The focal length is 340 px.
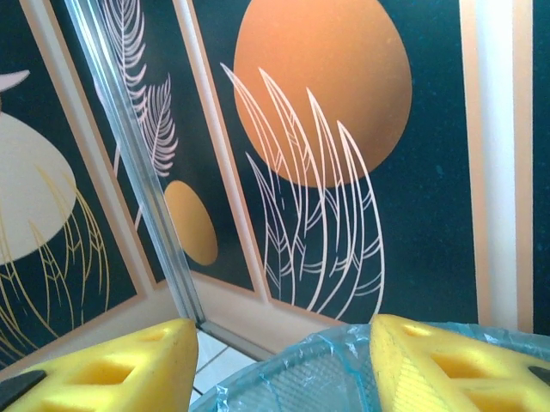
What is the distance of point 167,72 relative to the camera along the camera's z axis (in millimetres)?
526

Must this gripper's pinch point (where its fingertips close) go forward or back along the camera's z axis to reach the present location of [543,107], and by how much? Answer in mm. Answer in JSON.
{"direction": "forward", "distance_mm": 141}

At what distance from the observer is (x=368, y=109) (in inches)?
12.73

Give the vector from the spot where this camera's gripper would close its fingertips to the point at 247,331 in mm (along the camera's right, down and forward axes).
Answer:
(-55, 206, 573)

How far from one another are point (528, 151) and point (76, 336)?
727 mm

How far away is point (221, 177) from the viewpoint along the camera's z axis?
53.1cm

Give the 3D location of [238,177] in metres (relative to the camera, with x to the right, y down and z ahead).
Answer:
(-0.053, -0.048, 0.502)

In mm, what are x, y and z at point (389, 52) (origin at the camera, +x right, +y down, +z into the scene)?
(99, -135, 290)

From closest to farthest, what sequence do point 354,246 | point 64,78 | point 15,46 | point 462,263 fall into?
point 462,263, point 354,246, point 15,46, point 64,78

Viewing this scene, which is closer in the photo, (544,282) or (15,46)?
(544,282)

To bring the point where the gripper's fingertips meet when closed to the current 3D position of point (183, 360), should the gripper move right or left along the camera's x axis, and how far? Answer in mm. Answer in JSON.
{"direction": "left", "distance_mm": 24}

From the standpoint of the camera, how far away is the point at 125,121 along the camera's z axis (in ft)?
2.12

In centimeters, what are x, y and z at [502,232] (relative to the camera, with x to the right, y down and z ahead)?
(19.1, 1.9, 28.2)

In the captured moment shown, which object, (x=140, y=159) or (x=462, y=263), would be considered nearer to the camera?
(x=462, y=263)

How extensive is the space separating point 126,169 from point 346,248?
478 millimetres

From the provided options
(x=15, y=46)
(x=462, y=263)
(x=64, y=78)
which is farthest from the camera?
(x=64, y=78)

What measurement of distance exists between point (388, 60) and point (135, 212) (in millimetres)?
568

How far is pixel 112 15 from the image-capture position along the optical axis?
1.876ft

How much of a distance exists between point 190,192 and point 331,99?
0.35 metres

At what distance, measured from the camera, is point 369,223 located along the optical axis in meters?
0.37

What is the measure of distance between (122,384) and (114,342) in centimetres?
1.8

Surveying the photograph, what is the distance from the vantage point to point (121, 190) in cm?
66.9

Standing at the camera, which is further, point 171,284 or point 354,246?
point 171,284

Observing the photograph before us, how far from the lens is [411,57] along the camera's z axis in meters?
0.28

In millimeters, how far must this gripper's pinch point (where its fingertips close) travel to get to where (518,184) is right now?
258

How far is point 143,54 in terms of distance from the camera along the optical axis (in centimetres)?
55.1

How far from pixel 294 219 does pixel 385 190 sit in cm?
14.3
